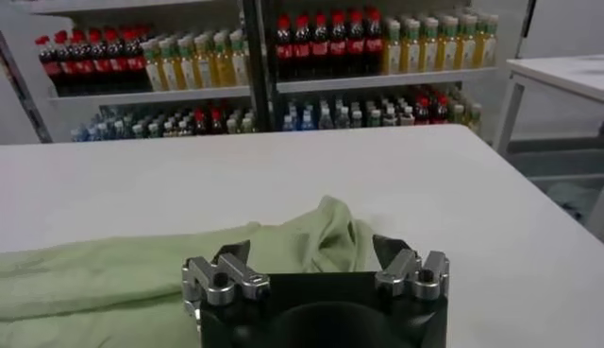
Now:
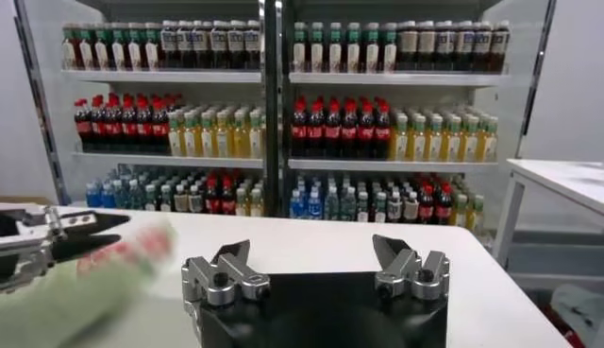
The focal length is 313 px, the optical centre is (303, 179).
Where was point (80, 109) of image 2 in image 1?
[44, 47]
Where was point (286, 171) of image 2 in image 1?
[275, 97]
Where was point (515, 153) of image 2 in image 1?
[515, 54]
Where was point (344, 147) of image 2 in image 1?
[334, 64]
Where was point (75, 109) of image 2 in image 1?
[37, 48]
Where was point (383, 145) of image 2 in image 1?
[375, 58]
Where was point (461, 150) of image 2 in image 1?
[457, 57]
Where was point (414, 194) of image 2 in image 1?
[409, 108]
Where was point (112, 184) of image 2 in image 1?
[97, 128]
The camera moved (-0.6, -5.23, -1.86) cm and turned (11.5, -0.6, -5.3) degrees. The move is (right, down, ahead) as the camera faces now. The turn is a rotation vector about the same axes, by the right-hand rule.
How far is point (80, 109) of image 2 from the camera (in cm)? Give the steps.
In image 1: (44, 47)
Lens distortion: small
Corrected for the turn = (44, 47) rotated by (-11.5, 0.6, 5.3) degrees = (76, 96)
Parallax in y = 96 − 109 = -13 px
Pixels from centre = 96 − 179 = -83 px
Depth = (focal length × move down − pixels from centre × move ahead) ÷ parallax = (313 × (-5.23) − (-83) × (-1.86)) ÷ (-13) = (-1636.99 − 154.38) ÷ (-13) = -1791.37 ÷ (-13) = 137.8 cm
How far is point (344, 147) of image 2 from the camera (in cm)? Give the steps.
In image 1: (334, 64)
Lens distortion: small
Corrected for the turn = (334, 64) rotated by (-11.5, 0.6, 5.3) degrees = (343, 134)
Parallax in y = 134 − 147 = -13 px
Pixels from centre = 134 − 179 = -45 px
Depth = (focal length × move down − pixels from centre × move ahead) ÷ parallax = (313 × (-5.23) − (-45) × (-1.86)) ÷ (-13) = (-1636.99 − 83.7) ÷ (-13) = -1720.69 ÷ (-13) = 132.4 cm
